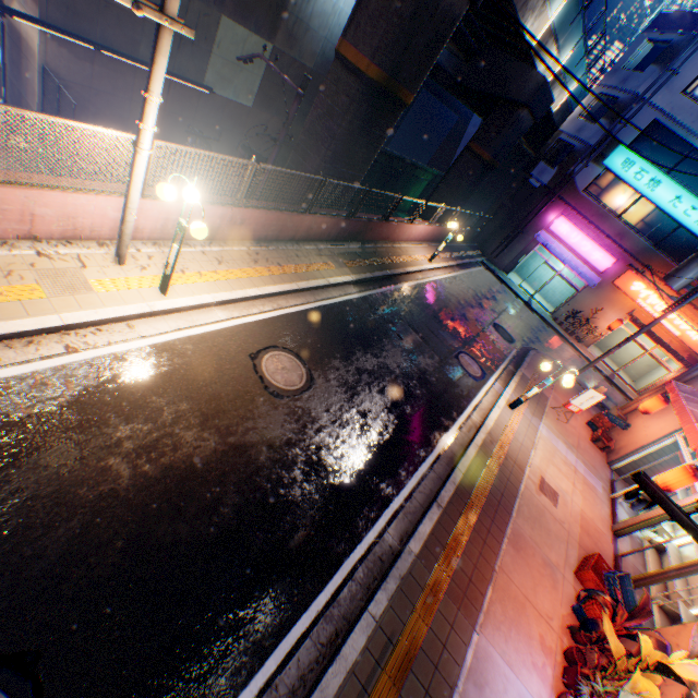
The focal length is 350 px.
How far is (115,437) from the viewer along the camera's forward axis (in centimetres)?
504

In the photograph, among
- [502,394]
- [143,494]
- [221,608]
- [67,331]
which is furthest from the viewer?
[502,394]

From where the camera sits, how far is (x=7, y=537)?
151 inches

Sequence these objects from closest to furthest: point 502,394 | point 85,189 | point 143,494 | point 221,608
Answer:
1. point 221,608
2. point 143,494
3. point 85,189
4. point 502,394

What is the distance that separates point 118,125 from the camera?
15656 mm

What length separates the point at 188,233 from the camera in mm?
8320

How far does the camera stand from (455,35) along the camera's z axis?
17531mm

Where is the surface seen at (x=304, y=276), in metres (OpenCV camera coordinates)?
(-1.32, -2.17, 10.43)

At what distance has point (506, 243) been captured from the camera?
25328 mm

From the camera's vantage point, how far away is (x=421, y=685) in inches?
192

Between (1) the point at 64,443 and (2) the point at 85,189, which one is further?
(2) the point at 85,189

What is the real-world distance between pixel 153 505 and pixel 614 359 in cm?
3143

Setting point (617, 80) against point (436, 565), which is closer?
point (436, 565)

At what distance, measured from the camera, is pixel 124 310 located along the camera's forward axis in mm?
6281

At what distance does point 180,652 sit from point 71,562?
5.28 feet

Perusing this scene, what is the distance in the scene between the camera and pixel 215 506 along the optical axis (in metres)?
5.16

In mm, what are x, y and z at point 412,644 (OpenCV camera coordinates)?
(944, 4365, 5164)

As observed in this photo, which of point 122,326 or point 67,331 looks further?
point 122,326

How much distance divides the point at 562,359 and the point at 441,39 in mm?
16853

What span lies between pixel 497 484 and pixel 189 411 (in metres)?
7.49

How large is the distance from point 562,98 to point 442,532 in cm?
2964

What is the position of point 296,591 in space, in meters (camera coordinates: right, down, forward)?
(-0.76, 3.47, 5.00)

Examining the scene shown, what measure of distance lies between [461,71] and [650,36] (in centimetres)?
1140
